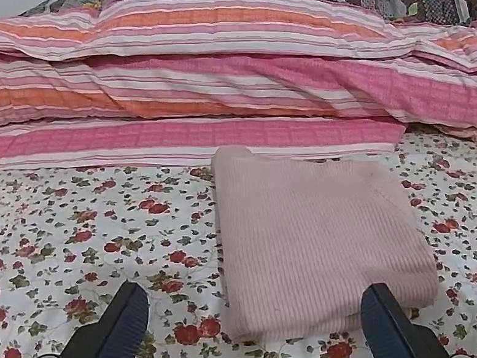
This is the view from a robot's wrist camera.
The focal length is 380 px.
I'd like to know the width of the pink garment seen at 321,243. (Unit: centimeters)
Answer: Approximately 20.5 centimetres.
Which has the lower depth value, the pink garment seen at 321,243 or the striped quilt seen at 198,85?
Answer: The pink garment.
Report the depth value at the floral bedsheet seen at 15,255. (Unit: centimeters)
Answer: Approximately 37.6 centimetres.
